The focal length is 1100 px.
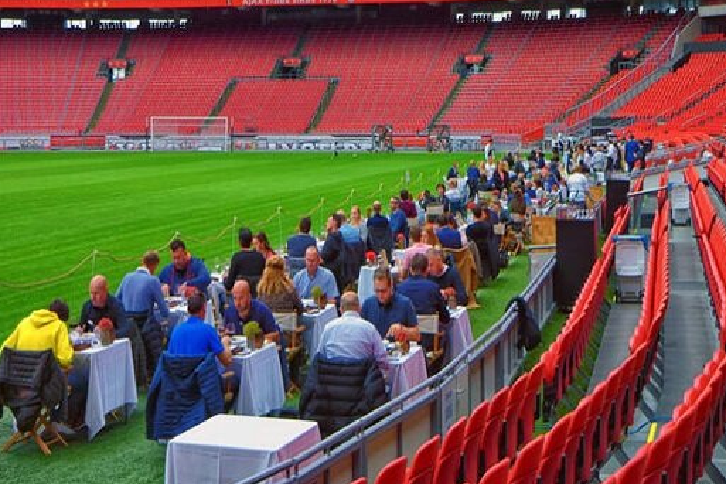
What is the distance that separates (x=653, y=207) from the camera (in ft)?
83.2

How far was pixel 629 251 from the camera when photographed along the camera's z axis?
15.5 metres

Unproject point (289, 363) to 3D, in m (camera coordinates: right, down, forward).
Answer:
(-0.77, 1.27, 11.49)

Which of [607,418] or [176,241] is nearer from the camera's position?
[607,418]

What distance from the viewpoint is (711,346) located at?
11989 mm

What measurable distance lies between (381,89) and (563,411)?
52.5 metres

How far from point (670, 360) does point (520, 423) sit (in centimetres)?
397

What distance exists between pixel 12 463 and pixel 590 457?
15.9ft

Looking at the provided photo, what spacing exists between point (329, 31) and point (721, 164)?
41236mm

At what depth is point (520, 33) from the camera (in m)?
62.1

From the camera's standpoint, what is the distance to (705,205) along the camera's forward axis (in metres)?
19.1

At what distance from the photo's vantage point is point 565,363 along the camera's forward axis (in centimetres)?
940

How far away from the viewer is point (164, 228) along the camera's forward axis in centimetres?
2454

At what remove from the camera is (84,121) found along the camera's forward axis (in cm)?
6350

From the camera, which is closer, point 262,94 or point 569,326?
point 569,326

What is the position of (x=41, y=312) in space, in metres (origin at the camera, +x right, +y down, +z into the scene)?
(-2.73, 0.60, 9.36)

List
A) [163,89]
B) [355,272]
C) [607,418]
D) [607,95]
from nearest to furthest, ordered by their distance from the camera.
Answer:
[607,418], [355,272], [607,95], [163,89]

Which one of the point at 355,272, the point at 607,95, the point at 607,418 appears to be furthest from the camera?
the point at 607,95

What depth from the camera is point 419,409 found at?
7.99 meters

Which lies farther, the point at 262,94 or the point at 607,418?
the point at 262,94

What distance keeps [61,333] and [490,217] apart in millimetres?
10141

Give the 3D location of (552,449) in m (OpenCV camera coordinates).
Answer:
(1.13, 1.23, 6.48)

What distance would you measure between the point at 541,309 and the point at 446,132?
4215 centimetres
